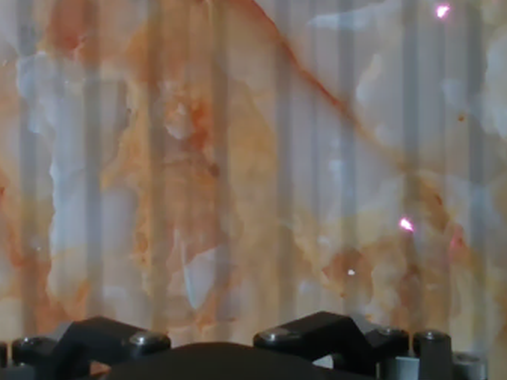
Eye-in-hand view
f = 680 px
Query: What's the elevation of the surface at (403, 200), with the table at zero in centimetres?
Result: about 0.0 centimetres
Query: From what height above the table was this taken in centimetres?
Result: about 42.5 centimetres
